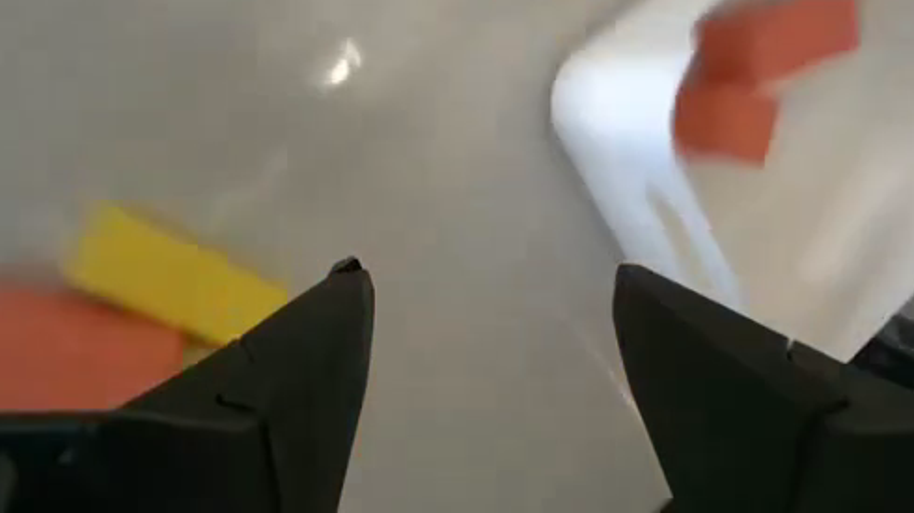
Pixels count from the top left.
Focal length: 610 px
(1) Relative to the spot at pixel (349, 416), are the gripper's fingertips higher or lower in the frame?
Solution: higher
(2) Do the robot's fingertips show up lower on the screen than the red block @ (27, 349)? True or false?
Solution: false
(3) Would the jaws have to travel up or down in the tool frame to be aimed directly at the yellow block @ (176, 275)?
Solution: down
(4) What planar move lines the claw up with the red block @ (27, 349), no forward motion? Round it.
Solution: left: 0.12 m, down: 0.04 m
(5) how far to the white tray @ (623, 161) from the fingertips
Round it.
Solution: about 0.11 m
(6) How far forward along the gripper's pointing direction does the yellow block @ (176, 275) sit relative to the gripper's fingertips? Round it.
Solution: about 0.07 m
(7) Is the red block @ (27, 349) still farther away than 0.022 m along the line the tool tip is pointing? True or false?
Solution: true
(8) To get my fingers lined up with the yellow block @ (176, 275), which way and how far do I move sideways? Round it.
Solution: left: 0.09 m
